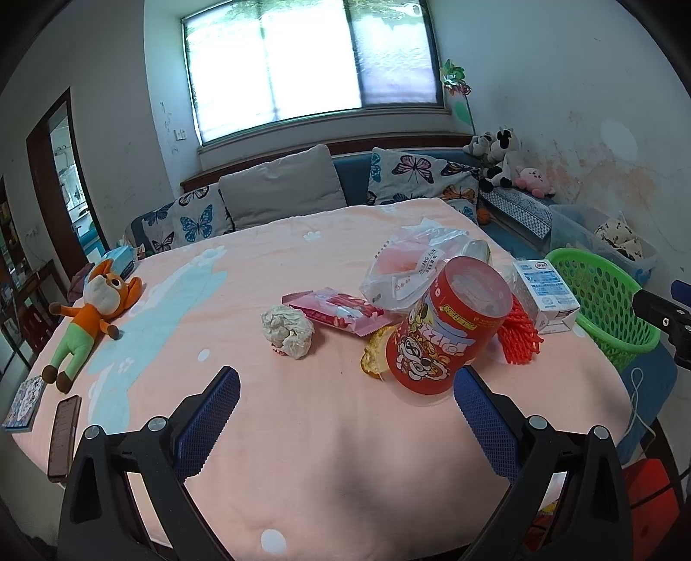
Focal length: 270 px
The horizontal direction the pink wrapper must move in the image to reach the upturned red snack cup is right.
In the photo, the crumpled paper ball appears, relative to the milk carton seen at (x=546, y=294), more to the left.
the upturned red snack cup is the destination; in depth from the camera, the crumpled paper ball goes closer
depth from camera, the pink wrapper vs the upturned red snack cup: farther
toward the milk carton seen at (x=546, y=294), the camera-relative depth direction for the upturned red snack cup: farther
